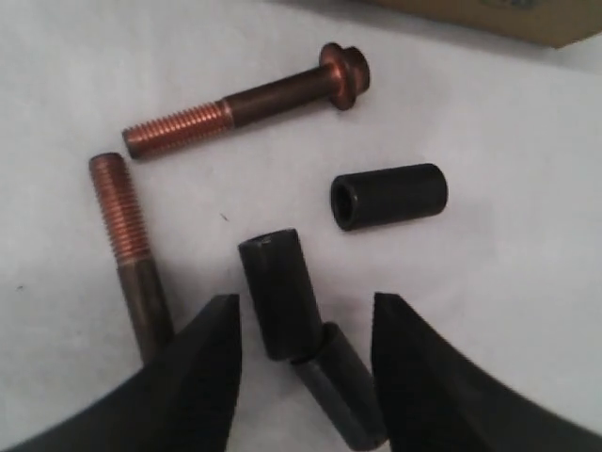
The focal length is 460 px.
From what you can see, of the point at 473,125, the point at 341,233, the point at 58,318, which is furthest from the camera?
the point at 473,125

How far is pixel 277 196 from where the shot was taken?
153 millimetres

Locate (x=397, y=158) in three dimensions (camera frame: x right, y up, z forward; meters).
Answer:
(0.035, 0.017, 0.170)

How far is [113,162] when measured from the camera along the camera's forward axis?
12.8 cm

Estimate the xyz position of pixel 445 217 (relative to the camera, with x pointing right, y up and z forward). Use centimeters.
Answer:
(5.5, -0.5, 17.7)

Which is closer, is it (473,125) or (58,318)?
(58,318)

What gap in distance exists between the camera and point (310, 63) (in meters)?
0.16

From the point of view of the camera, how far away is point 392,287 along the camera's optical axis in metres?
0.17

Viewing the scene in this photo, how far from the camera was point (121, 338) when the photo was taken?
13.4 centimetres

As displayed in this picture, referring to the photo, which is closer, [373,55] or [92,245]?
[92,245]

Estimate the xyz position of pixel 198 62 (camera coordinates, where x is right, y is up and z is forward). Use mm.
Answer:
(-32, 45, 146)

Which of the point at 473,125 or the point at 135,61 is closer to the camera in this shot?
the point at 135,61

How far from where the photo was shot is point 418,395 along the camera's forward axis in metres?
0.08

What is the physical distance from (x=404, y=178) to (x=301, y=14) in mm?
66

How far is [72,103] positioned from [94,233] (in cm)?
3.7

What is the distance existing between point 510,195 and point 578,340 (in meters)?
0.07

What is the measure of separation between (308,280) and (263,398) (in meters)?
0.04

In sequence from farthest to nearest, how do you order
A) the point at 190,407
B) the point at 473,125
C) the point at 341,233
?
the point at 473,125 > the point at 341,233 > the point at 190,407

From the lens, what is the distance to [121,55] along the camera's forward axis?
138 mm

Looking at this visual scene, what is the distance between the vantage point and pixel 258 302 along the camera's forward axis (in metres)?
0.13

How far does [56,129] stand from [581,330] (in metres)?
0.21

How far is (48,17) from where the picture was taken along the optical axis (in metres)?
0.13

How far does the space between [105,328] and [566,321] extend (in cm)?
17.8
